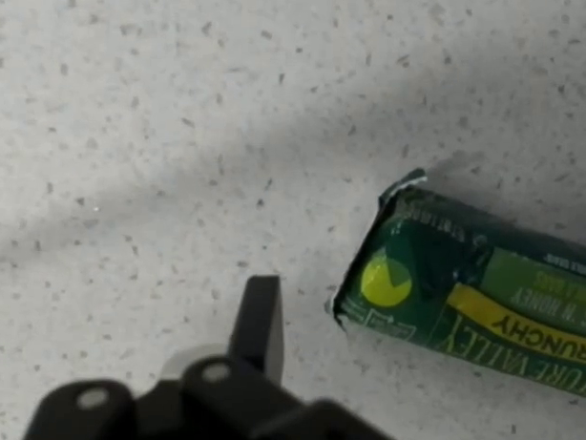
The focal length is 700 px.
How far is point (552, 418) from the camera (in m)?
0.23
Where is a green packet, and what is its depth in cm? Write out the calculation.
Location: (503, 305)
Opposite edges: (520, 377), (567, 242)
Apparent span = √((567 - 520)² + (377 - 242)²) = 143 px
True span ≈ 4.0 cm
Depth = focal length · true span / apparent span = 700 · 4.0 / 143 = 19.6 cm
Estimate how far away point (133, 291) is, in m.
0.21
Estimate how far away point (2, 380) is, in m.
0.22
